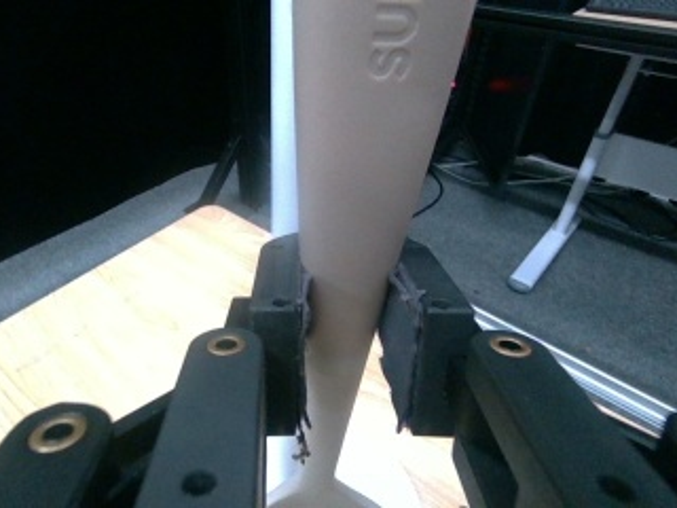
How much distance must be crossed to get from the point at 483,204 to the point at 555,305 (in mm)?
541

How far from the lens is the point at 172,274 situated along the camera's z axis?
564 mm

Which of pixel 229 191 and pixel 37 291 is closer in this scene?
pixel 37 291

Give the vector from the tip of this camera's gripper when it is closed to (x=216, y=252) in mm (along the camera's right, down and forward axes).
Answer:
(-160, -8, 486)

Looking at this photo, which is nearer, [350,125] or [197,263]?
[350,125]

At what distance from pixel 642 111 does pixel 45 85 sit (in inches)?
69.36

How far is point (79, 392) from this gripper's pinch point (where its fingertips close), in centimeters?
42.2

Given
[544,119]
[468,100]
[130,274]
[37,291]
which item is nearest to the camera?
[130,274]

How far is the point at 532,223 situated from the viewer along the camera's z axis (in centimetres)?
173.4

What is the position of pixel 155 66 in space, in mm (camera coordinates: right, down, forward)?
(-577, -591, 1397)

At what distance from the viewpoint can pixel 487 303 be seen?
4.598ft

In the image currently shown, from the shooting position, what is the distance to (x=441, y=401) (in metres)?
0.082

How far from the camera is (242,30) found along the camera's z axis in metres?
1.276

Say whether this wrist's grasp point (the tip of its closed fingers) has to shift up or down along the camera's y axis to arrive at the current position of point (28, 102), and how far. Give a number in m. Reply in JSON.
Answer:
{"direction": "up", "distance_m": 0.408}

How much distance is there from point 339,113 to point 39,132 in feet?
4.692

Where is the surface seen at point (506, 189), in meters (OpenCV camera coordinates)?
(0.668, -0.259, 1.909)

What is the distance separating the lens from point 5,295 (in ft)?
3.907

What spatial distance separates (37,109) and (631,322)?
174.9 cm

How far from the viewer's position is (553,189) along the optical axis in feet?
6.303

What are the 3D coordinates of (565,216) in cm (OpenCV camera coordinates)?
(76.2, -12.5, 162.4)

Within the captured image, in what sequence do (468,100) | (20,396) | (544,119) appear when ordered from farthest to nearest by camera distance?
(468,100) > (544,119) > (20,396)

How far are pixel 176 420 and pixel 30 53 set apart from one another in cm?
139.6

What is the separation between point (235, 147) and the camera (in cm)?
152.8

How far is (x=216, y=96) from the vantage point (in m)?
1.656

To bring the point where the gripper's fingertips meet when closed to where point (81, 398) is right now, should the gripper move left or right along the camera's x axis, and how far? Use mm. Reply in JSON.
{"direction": "left", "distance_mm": 246}

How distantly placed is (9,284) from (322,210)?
4.859 ft

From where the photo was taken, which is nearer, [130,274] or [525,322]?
[130,274]
